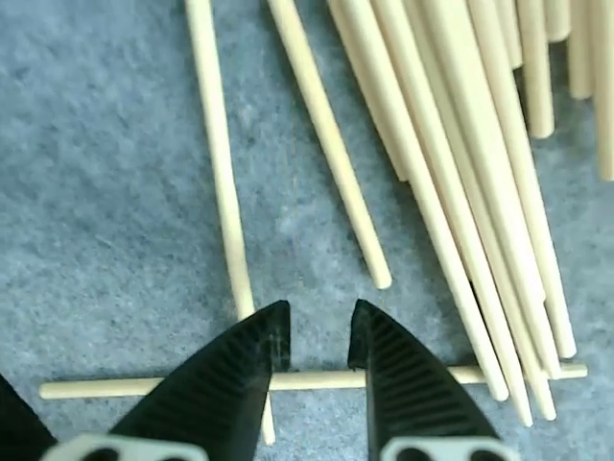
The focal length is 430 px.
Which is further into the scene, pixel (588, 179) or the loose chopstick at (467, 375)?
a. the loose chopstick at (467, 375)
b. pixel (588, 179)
a

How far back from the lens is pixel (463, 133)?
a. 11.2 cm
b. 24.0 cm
a

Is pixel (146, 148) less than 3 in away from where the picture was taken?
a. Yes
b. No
b

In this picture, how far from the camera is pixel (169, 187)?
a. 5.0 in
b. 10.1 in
a

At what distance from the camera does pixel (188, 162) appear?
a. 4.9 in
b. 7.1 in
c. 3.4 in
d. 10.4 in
a

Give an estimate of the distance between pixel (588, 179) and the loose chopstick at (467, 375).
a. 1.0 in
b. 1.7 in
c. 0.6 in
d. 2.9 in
d

